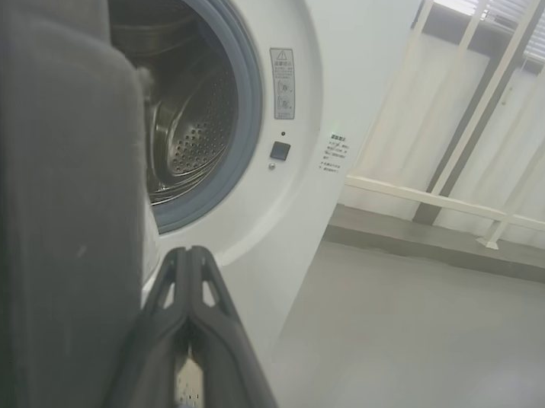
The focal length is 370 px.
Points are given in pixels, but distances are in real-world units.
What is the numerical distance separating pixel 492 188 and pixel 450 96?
50.8 centimetres

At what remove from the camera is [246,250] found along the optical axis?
1.728ft

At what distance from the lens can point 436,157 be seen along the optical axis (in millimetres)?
1704

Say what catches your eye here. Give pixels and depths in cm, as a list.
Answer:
- white railing [511, 114]: 171.0 cm

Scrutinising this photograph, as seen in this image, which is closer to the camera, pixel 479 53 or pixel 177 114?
pixel 177 114

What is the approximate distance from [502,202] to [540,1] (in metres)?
0.812

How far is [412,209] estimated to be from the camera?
1927mm

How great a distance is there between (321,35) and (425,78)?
1.255 m

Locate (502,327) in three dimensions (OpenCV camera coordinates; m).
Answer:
(0.735, 0.404, 1.333)

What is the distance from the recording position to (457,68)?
1549 mm

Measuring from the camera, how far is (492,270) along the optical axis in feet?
5.837

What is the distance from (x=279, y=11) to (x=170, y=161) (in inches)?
18.54

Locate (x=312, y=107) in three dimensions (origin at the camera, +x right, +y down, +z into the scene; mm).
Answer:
(48, -118, 482)

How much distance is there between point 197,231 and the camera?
1.698ft

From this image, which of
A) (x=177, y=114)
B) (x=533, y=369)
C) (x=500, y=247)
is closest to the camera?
(x=177, y=114)

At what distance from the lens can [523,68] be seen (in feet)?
5.324

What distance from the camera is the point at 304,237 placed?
541mm

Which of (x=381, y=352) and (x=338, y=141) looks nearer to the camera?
(x=338, y=141)
